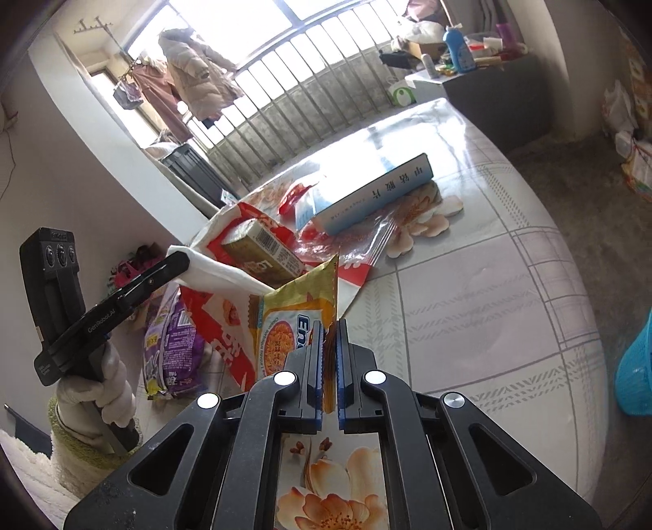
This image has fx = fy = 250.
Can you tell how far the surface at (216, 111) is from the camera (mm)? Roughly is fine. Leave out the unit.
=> 1368
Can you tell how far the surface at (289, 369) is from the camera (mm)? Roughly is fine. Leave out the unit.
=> 83
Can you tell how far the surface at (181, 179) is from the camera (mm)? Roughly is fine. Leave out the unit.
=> 1215
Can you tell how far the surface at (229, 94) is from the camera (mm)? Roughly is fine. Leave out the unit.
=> 1381
